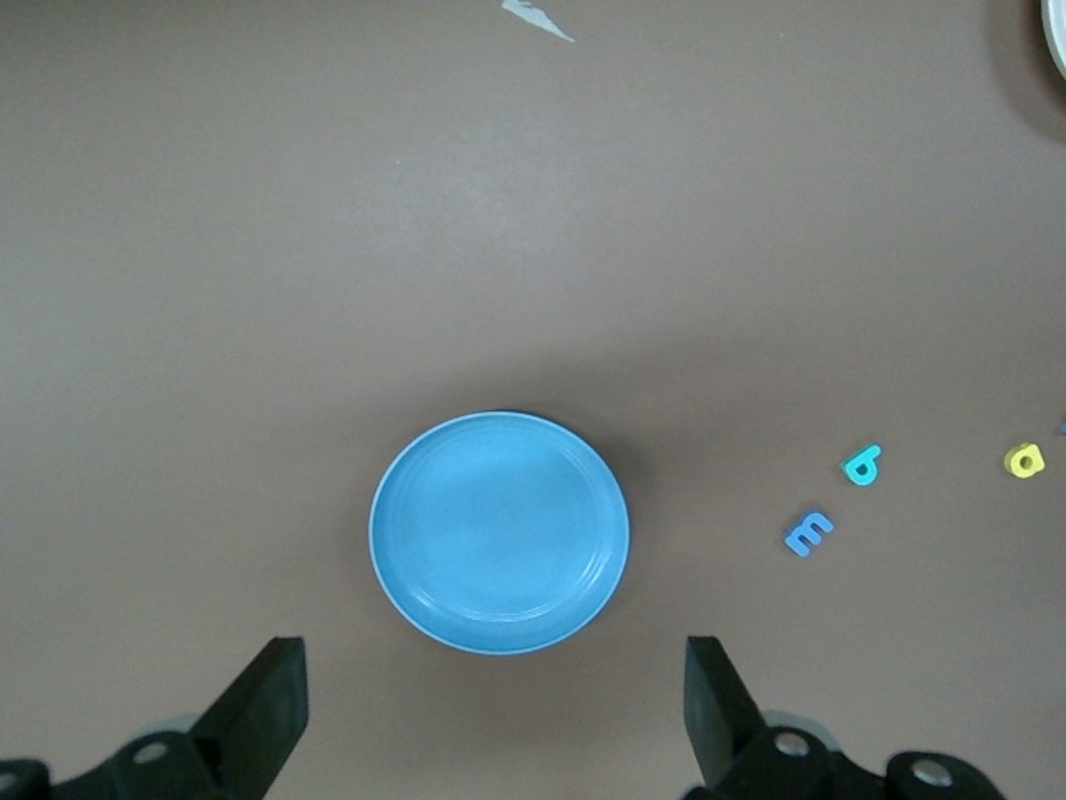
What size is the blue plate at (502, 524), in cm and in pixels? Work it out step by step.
Physical size ≈ 19.7 cm
Edge pixels: (370, 533), (628, 533)
Size in pixels = 628 - 370 = 258 px
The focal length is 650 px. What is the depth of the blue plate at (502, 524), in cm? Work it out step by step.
Depth = focal length * physical size / size in pixels = 650 * 19.7 / 258 = 49.6 cm
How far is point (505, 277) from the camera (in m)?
0.477
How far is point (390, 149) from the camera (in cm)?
45.6
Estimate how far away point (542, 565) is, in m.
0.516
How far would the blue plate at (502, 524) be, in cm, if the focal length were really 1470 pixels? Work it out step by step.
Depth = focal length * physical size / size in pixels = 1470 * 19.7 / 258 = 112.2 cm
